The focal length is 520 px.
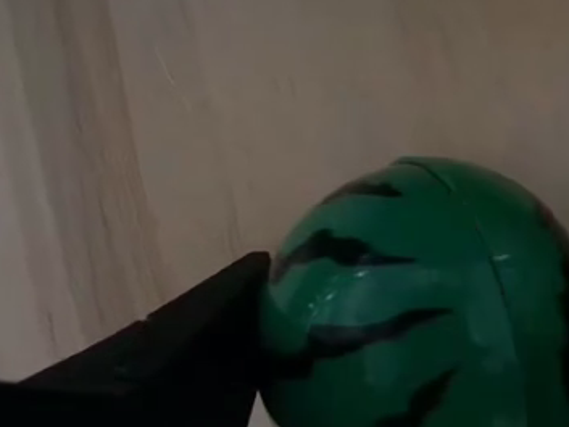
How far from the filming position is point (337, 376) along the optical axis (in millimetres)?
73

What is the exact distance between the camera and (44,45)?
144 mm

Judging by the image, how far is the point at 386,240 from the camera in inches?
2.90

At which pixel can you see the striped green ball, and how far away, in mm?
[424, 318], 70 mm

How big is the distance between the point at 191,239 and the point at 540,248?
8.9cm

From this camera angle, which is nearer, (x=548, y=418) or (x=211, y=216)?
(x=548, y=418)

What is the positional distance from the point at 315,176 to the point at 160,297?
0.163ft

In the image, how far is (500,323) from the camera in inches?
2.71

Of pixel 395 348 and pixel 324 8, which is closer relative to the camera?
pixel 395 348

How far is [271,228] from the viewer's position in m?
0.133

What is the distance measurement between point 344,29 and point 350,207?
6.6cm

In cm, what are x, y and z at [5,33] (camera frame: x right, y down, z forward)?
(-7.1, -4.7, 14.6)

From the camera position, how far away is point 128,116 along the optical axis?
5.50 inches

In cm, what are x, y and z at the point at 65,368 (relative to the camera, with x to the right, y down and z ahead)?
(-2.5, 1.8, 6.7)

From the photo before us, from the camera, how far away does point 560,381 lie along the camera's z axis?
7.0cm

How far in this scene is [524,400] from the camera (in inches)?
2.69

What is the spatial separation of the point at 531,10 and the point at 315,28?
0.176 feet

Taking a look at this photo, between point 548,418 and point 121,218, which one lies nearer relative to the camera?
point 548,418
